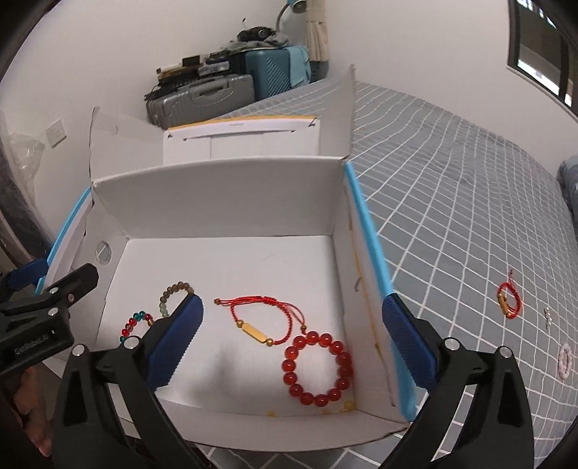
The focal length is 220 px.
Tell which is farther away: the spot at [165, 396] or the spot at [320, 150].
the spot at [320, 150]
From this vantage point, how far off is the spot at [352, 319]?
approx. 19.2 cm
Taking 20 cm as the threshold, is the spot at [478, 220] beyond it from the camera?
yes
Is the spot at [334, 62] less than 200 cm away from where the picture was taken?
yes
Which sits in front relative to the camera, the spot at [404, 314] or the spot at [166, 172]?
the spot at [404, 314]
